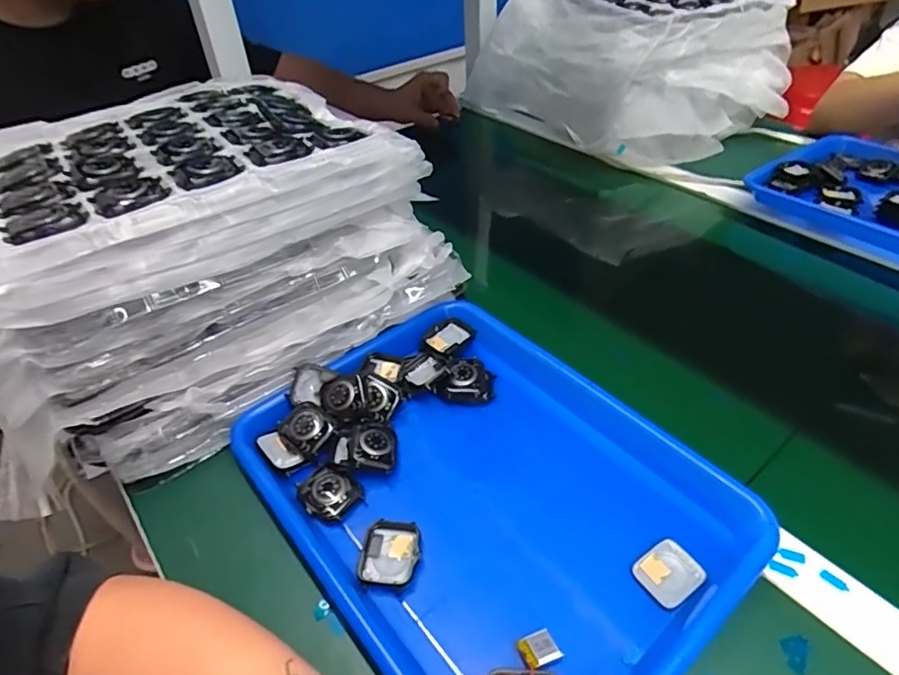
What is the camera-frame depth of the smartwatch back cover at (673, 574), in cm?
35.8
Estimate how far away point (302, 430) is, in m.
0.434
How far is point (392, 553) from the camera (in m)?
0.364
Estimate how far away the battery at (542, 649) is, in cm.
31.9
